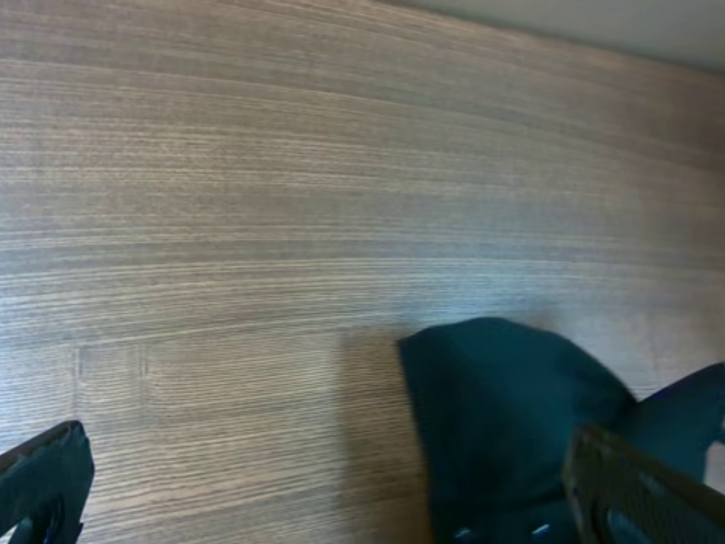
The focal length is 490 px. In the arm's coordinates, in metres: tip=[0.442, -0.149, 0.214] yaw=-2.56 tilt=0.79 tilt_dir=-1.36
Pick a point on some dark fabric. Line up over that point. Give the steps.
Dark fabric: at (509, 387)
Going straight down, the gripper lands at: (201, 417)
Offset right in the image ≈ 0.185 m
Offset up in the image ≈ 0.021 m
Image right, in the arm's axes = (cos(yaw), sin(yaw)) = (cos(-2.56), sin(-2.56)) = (-0.836, -0.549)
Image up, in the arm's axes = (-sin(yaw), cos(yaw)) = (0.549, -0.836)
Move = offset right · image right + offset up · image up = 0.185 · (-0.836, -0.549) + 0.021 · (0.549, -0.836) = (-0.143, -0.119) m
Goal = tip + move = (0.442, -0.149) + (-0.143, -0.119) = (0.299, -0.268) m
Length of the move = √((-0.143)² + (-0.119)²) = 0.186 m
Lined up before moving (within 0.02 m)? 0.186 ≥ 0.02, so no
